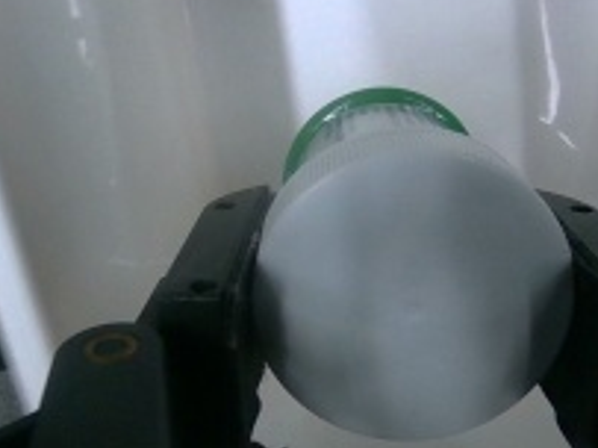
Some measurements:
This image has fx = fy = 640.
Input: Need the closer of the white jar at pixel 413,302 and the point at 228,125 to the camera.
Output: The white jar at pixel 413,302
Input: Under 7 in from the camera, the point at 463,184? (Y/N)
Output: Y
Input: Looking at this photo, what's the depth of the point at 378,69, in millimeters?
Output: 214 mm
